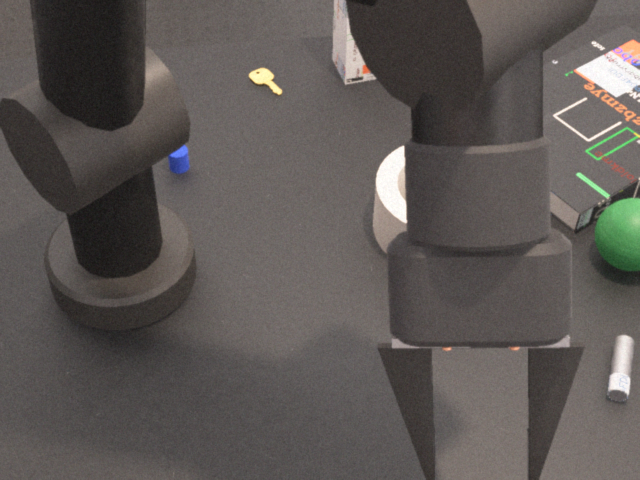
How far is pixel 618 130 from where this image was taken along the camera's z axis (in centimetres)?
88.3

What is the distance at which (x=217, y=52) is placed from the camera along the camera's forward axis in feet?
3.245

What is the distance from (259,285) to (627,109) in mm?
374

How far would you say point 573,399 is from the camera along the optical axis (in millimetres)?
719

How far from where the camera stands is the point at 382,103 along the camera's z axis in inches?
37.00

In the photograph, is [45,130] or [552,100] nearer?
[45,130]

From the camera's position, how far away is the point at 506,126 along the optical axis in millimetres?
479

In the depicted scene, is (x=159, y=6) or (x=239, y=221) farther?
(x=159, y=6)

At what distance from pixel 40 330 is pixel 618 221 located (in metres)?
0.443

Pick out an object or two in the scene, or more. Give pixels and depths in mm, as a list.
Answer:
- cap [179, 160]: 860 mm
- key [264, 80]: 955 mm

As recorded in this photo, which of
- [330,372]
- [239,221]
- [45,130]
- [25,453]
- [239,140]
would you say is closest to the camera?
[45,130]

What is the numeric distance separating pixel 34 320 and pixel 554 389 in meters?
0.407

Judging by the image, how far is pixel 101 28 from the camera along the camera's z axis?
56.8cm

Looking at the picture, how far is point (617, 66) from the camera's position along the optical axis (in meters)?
0.945

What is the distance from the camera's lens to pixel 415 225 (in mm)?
506

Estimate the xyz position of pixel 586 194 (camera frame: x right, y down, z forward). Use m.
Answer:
(0.218, -0.037, 0.828)

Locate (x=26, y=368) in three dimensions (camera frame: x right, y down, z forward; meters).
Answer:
(-0.212, 0.093, 0.730)

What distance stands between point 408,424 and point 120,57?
0.881ft
